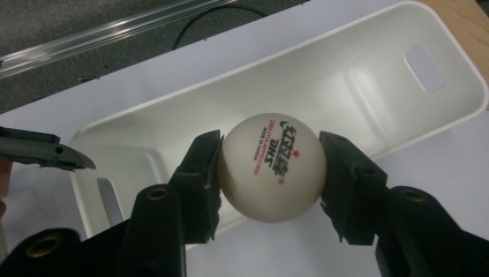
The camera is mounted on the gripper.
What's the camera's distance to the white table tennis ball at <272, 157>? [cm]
8.3 cm
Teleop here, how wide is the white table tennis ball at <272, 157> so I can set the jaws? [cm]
3.8 cm
